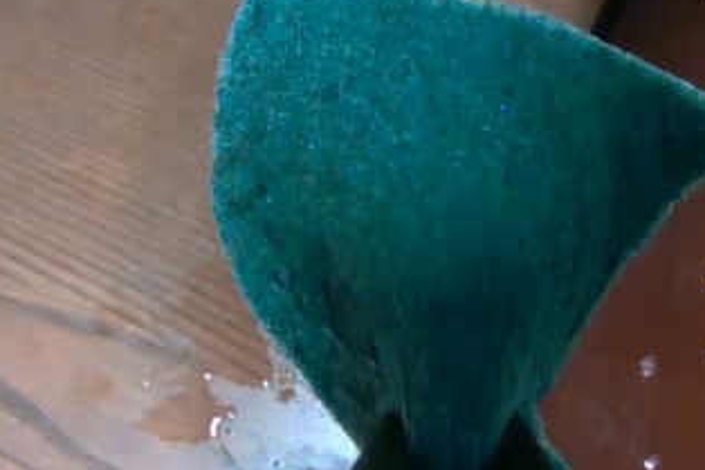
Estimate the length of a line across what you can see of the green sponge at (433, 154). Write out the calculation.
True size ≈ 5.4 cm
Edge pixels: (278, 340), (547, 19)
Size in pixels = √((547 − 278)² + (340 − 19)²) = 419 px
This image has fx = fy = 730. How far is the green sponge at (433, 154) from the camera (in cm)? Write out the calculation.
Depth = focal length × true size ÷ size in pixels = 730 × 5.4 ÷ 419 = 9.4 cm
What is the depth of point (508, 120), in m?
0.089
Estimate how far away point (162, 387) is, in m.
0.341
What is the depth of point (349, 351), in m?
0.091
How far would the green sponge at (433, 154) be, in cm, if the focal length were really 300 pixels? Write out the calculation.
Depth = focal length × true size ÷ size in pixels = 300 × 5.4 ÷ 419 = 3.9 cm
